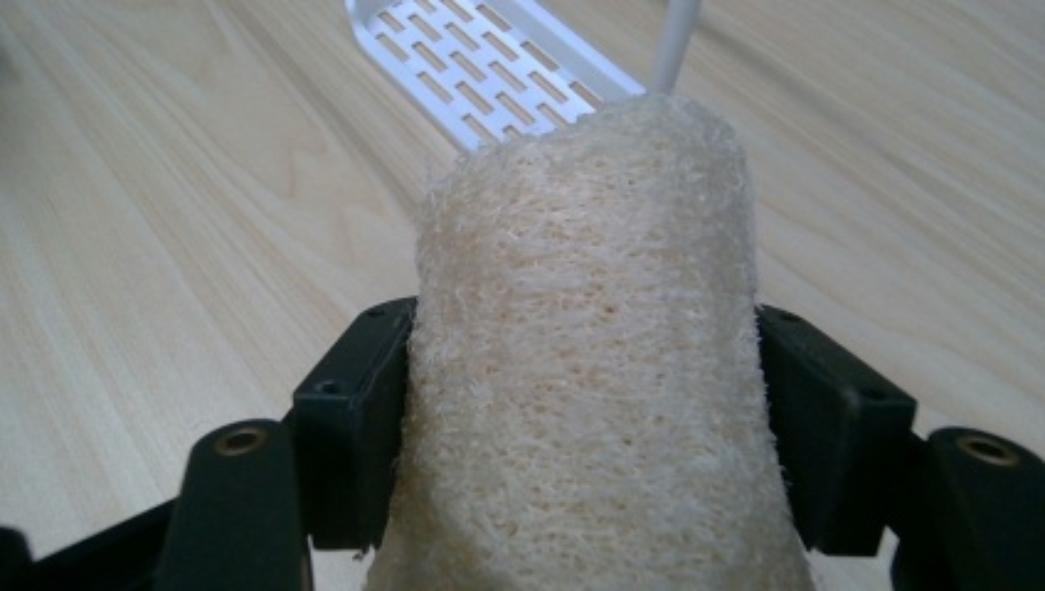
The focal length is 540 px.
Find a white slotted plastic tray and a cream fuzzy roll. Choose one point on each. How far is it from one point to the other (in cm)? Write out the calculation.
White slotted plastic tray: at (501, 75), depth ≈ 23.1 cm
Cream fuzzy roll: at (590, 474), depth ≈ 6.3 cm
Offset in the image plane ≈ 11.7 cm
Depth offset = 23.1 - 6.3 = 16.8 cm
Straight-line distance = sqrt(offset in the image plane^2 + depth offset^2) = sqrt(11.7^2 + 16.8^2) = 20.5 cm
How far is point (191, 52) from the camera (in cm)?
24.3
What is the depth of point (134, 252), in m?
0.202
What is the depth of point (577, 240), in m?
0.073
